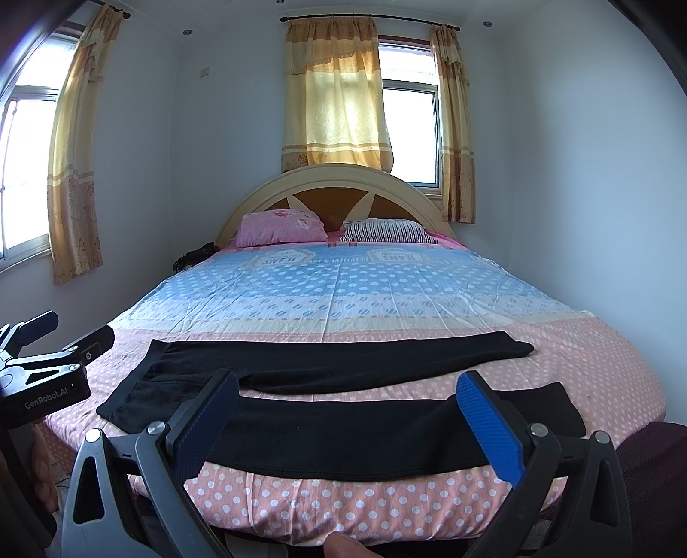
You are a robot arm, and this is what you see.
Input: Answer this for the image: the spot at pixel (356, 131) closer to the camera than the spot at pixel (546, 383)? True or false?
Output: False.
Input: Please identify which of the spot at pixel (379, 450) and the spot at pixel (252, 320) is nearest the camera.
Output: The spot at pixel (379, 450).
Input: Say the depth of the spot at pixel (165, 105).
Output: 146.1 centimetres.
